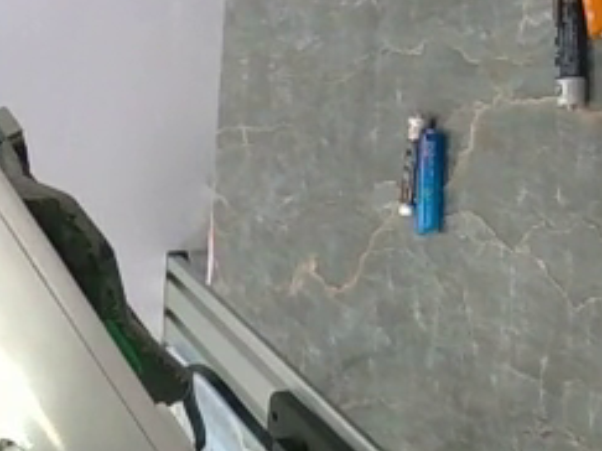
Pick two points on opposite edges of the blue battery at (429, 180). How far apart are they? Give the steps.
Real span ≈ 4.3 cm
Edge pixels: (429, 127), (429, 231)
Span in the image = 231 - 127 = 104 px
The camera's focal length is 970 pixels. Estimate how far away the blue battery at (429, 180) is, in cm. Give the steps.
Distance = focal length · real span / span in the image = 970 · 4.3 / 104 = 40.1 cm
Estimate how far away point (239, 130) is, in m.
0.60
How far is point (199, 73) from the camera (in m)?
0.68
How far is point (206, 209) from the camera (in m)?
0.73
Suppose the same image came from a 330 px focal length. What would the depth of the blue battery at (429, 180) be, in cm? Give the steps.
Distance = focal length · real span / span in the image = 330 · 4.3 / 104 = 13.6 cm
